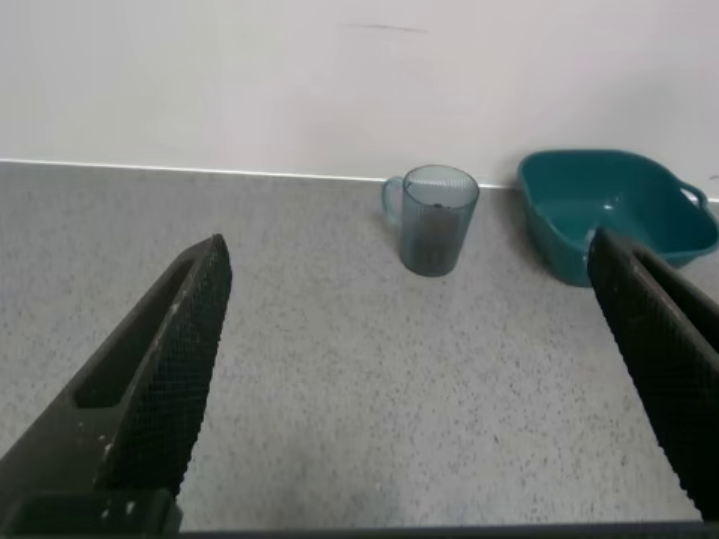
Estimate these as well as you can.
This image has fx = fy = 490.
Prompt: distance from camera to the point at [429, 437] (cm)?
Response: Approx. 43.4 centimeters

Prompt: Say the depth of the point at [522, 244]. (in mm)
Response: Approx. 629 millimeters

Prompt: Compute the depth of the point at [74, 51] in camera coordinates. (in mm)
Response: Approx. 629 millimeters

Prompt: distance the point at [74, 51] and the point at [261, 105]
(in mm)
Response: Approx. 245 millimeters

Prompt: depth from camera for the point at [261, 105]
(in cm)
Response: Approx. 66.2 centimeters

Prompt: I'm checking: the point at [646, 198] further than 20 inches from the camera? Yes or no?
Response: Yes

